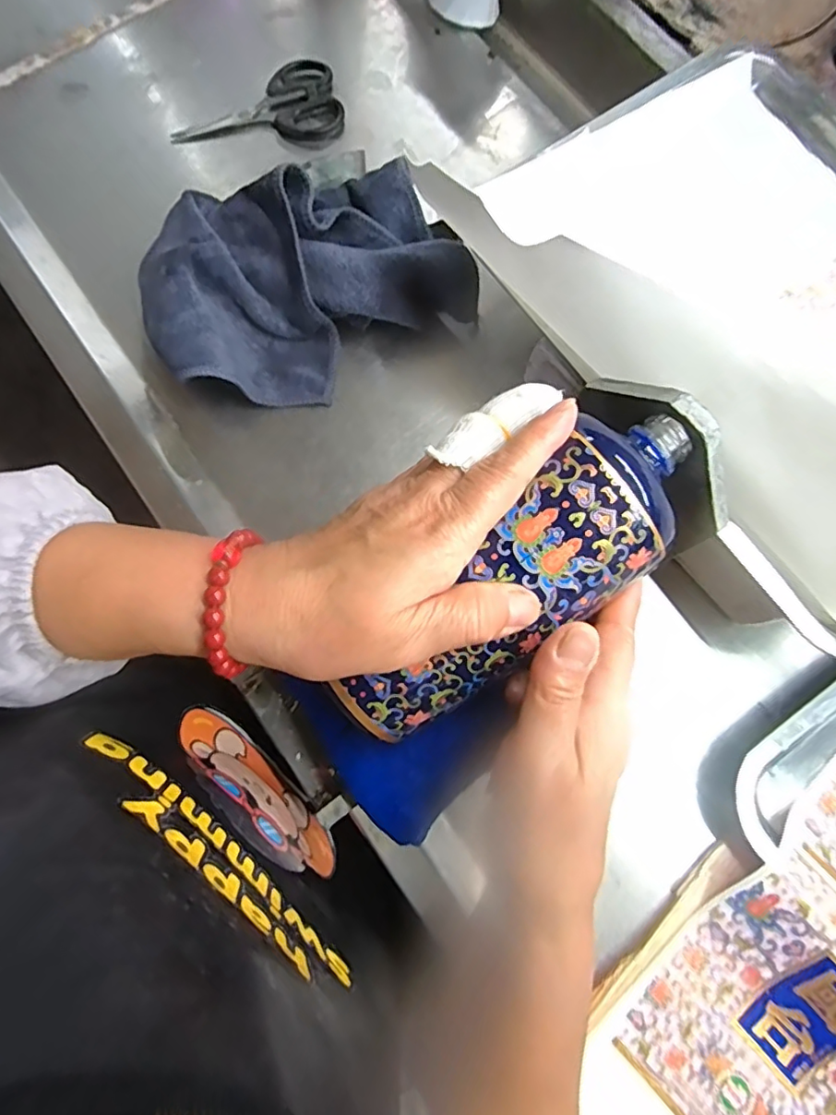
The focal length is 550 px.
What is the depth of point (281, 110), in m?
0.44
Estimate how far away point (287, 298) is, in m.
0.34
